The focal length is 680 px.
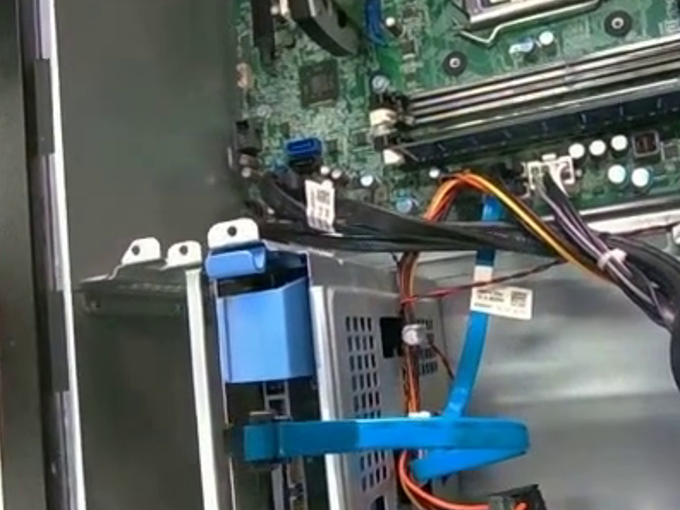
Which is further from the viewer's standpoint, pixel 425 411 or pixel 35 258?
pixel 425 411

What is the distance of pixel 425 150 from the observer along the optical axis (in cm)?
30.9

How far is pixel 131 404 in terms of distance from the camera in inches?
9.97

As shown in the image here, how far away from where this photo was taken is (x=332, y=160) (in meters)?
0.354

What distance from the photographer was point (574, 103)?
0.302 meters

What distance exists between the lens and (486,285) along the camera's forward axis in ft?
0.885

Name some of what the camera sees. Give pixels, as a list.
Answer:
- blue flat cable (471,364)

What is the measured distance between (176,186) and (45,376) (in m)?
0.117

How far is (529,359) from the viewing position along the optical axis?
32.3 cm

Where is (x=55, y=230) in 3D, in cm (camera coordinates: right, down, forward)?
(-9.1, -0.8, 22.3)

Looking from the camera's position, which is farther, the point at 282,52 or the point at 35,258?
the point at 282,52

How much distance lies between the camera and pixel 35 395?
0.212 meters

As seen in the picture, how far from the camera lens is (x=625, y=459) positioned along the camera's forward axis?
30.0 cm

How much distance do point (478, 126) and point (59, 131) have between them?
0.601ft

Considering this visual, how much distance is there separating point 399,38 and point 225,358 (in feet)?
0.688

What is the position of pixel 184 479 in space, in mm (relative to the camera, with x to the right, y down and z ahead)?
(-65, 95, 285)

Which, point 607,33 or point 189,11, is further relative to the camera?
point 189,11

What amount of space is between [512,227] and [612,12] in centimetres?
11.8
